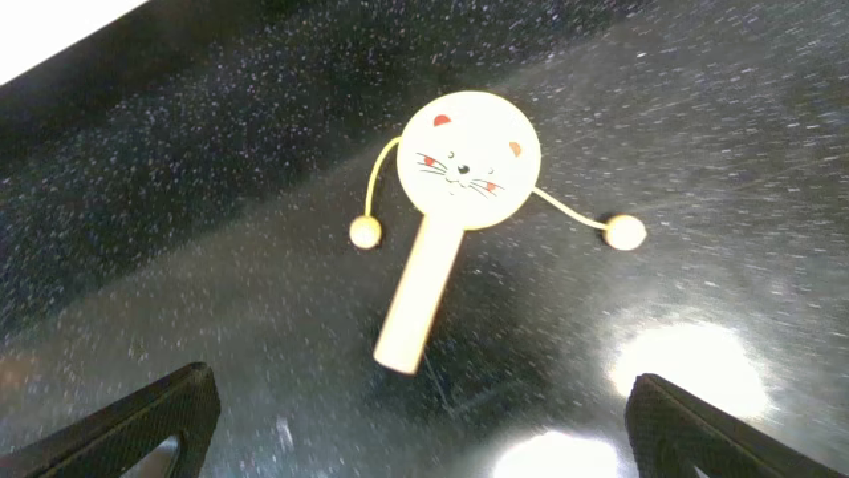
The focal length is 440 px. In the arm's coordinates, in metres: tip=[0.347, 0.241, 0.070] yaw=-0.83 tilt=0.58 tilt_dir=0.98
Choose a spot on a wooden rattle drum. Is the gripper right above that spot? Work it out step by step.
Wooden rattle drum: at (445, 226)
Spot straight below the gripper: (449, 339)
Error right in the image: about -0.001 m
Error up in the image: about 0.040 m
Image right, in the arm's axes = (cos(yaw), sin(yaw)) = (cos(-0.83), sin(-0.83)) = (0.675, -0.738)
Image up, in the arm's axes = (-sin(yaw), cos(yaw)) = (0.738, 0.675)
Move = error right * image right + error up * image up = -0.001 * (0.675, -0.738) + 0.040 * (0.738, 0.675) = (0.029, 0.028) m
Goal = tip + move = (0.347, 0.241) + (0.029, 0.028) = (0.376, 0.269) m
Length of the move = sqrt(0.029^2 + 0.028^2) = 0.040 m
Lined up (within 0.02 m)? 0.040 >= 0.02, so no
